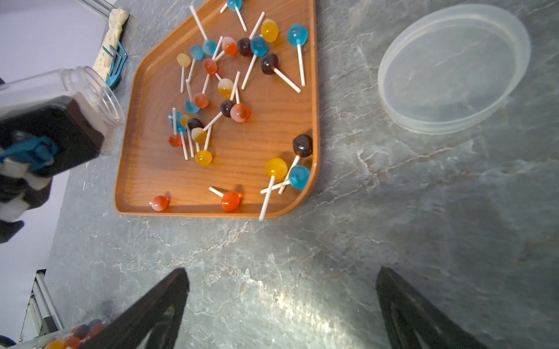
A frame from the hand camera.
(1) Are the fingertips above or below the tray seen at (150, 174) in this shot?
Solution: Below.
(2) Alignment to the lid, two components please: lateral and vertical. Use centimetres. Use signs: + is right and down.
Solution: 8.6, -8.6
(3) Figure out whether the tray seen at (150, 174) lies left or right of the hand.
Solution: left
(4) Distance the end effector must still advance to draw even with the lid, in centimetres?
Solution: 4.7
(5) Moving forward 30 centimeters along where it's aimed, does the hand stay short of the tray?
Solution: No.
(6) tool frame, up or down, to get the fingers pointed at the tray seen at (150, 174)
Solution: down
